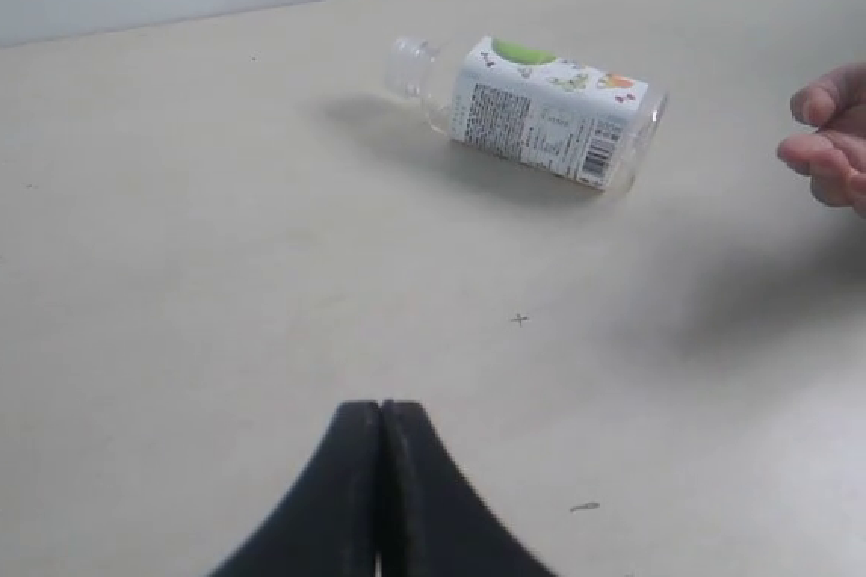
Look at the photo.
Prompt: The bottle — how long is it in cm? Answer in JSON.
Response: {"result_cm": 17.7}

Prompt: How wide is the bottle from the gripper's point of view in cm? Answer in JSON.
Response: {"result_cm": 6.9}

Prompt: At what distance from the camera does the bottle appear in cm? Answer in JSON.
Response: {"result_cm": 45.9}

